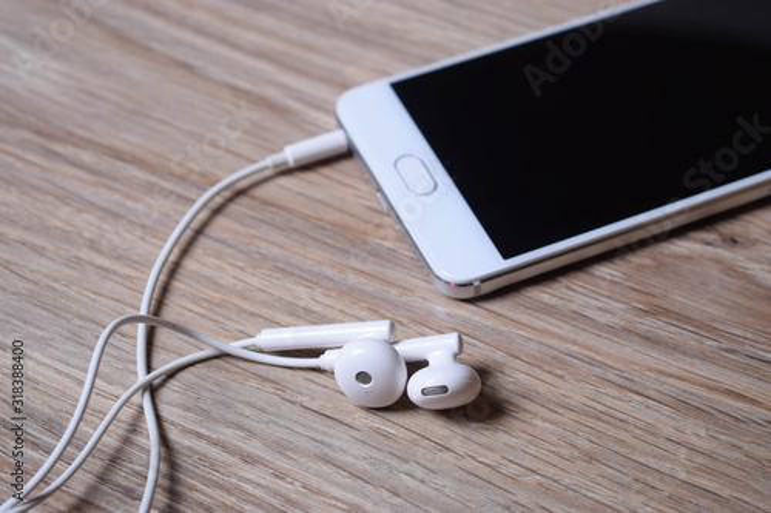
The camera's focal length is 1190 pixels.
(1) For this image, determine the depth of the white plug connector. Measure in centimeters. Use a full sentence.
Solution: The picture puts the white plug connector at a depth of 32.9 centimeters.
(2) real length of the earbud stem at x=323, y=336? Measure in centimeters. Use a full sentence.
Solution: The span of the earbud stem at x=323, y=336 along its longest direction is 3.5 centimeters.
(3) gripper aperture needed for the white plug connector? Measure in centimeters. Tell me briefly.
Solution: The white plug connector is roughly 0.6 centimeters across.
